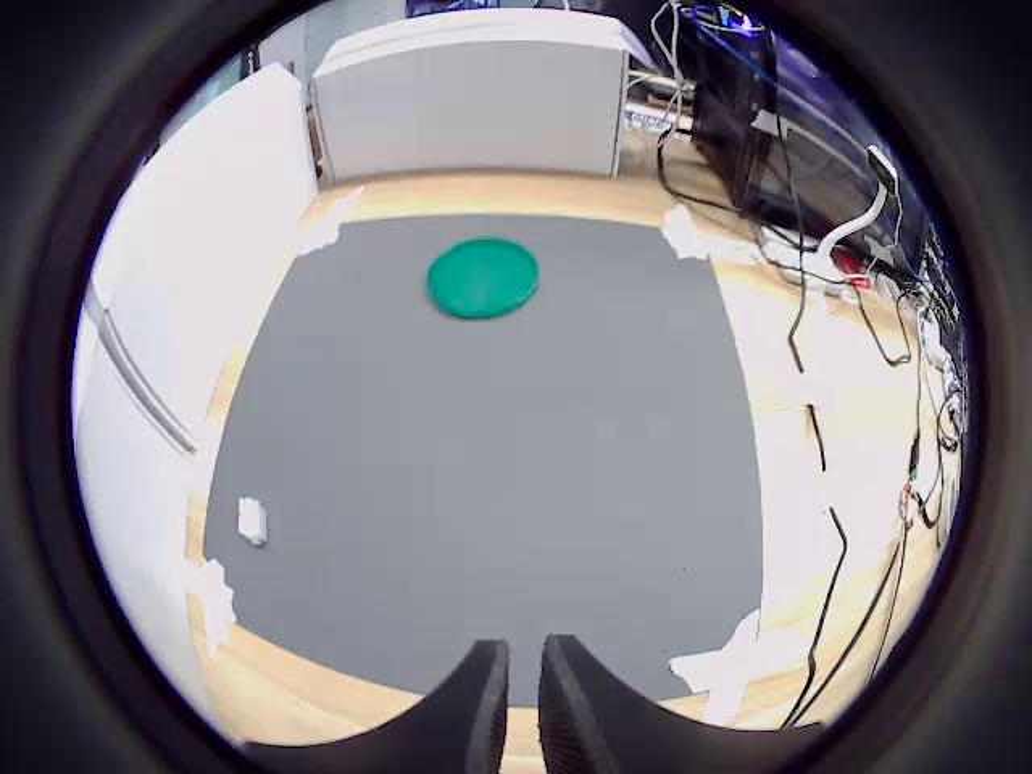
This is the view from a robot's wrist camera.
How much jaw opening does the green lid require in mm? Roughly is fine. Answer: about 87 mm
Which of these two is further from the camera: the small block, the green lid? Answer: the green lid
